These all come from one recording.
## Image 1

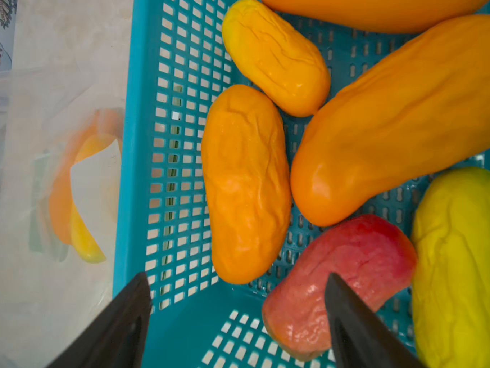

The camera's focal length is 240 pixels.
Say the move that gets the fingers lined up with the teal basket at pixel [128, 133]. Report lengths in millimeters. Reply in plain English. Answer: 79 mm left and 24 mm up to line up with the teal basket at pixel [128, 133].
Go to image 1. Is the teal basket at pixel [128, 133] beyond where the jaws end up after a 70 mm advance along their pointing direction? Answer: Yes.
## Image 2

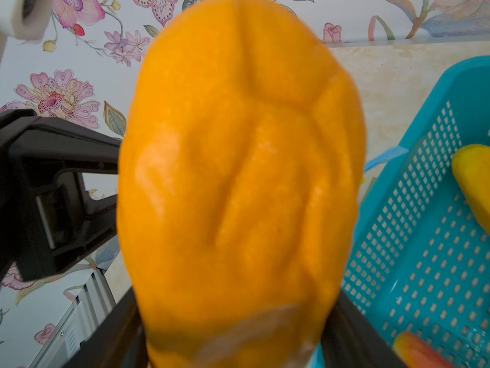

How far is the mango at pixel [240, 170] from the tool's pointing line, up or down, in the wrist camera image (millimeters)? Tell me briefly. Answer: Estimate: 58 mm up.
